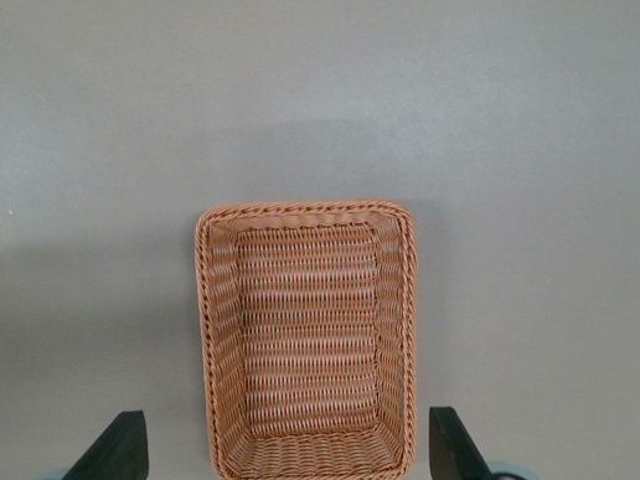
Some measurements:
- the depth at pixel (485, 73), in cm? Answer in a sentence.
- The camera sees pixel (485, 73) at a depth of 55.4 centimeters.
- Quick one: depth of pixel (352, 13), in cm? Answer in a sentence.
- The range from the camera to pixel (352, 13) is 54.5 centimeters.
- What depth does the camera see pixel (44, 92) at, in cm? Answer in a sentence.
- Pixel (44, 92) lies at roughly 55.8 centimeters from the camera.
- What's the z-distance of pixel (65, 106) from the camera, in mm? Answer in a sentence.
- Measured from the camera, pixel (65, 106) is 561 millimeters away.
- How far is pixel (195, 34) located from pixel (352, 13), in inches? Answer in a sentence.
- A string stretched from pixel (195, 34) to pixel (352, 13) would measure 7.2 inches.
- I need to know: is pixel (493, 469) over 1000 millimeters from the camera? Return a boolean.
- False
